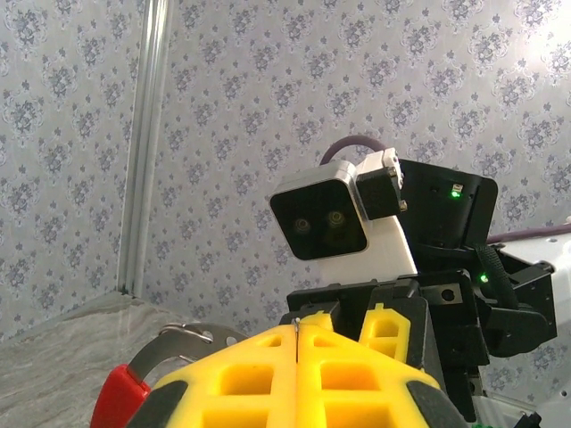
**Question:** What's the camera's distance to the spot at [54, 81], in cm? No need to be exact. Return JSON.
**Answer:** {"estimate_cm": 58}

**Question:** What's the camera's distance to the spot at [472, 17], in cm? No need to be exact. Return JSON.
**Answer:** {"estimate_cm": 60}

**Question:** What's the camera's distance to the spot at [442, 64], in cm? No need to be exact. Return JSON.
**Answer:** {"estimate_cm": 63}

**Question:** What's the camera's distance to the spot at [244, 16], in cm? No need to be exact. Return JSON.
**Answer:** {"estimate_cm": 71}

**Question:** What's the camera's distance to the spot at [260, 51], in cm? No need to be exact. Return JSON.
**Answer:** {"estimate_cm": 71}

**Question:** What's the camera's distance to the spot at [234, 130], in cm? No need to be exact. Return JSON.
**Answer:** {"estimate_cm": 75}

